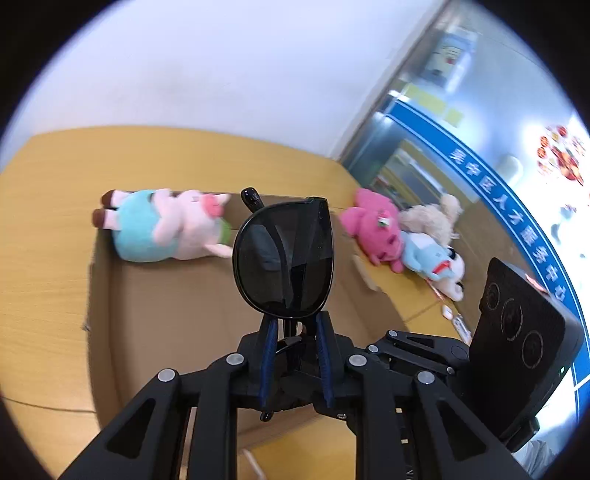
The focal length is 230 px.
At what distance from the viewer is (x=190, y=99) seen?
1.774ft

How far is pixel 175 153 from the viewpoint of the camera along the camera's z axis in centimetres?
50.1

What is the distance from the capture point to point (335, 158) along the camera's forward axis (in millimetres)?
1014

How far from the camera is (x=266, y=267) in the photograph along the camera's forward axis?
0.349 ft

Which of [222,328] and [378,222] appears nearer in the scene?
[222,328]

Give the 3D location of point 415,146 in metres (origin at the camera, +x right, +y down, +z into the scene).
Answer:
(0.488, -0.451, 0.760)

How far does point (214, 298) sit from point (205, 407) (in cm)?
27.2

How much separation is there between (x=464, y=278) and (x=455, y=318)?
6.34 inches

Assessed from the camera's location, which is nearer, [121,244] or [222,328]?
[121,244]

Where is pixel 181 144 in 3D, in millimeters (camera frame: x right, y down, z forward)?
(-333, -325, 544)

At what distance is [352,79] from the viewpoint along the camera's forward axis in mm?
682

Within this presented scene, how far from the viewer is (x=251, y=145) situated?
2.375 feet

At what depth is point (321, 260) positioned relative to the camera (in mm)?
114

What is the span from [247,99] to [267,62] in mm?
154

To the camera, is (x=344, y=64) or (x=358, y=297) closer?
(x=358, y=297)

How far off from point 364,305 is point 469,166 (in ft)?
2.169

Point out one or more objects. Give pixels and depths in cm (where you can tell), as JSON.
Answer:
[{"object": "pink plush", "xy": [376, 225], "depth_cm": 52.7}, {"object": "open cardboard box", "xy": [177, 307], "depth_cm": 27.3}, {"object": "desk", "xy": [48, 207]}]

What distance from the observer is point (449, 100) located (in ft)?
1.912
